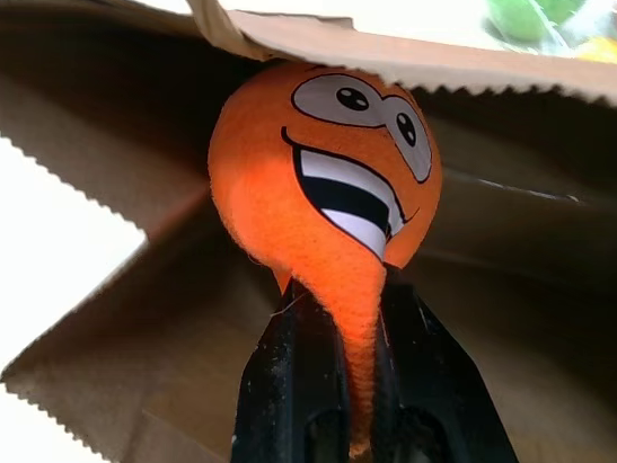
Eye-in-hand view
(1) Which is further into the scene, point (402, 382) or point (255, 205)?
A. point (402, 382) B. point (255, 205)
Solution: B.
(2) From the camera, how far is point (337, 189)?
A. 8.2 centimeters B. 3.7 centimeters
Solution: A.
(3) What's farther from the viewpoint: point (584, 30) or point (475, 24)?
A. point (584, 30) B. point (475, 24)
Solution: B.
